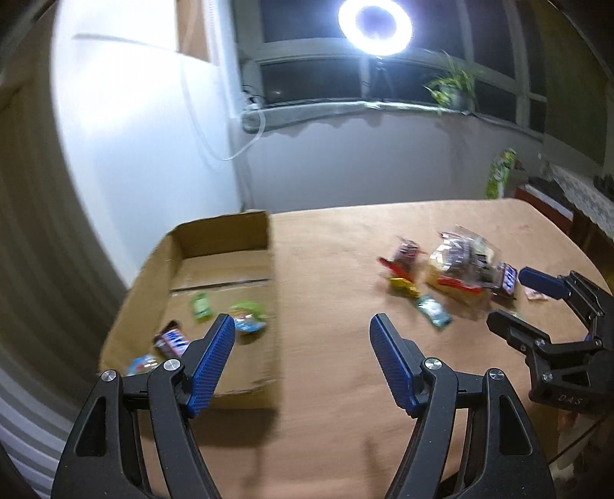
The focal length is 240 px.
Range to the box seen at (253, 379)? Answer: 0.189 meters
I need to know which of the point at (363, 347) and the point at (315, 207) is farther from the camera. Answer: the point at (315, 207)
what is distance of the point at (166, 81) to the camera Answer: 0.291 meters
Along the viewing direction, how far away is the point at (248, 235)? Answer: 0.341 meters
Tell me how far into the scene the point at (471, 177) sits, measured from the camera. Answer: 0.814 meters
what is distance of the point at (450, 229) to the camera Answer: 0.352 meters
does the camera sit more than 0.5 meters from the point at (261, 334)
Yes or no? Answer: no
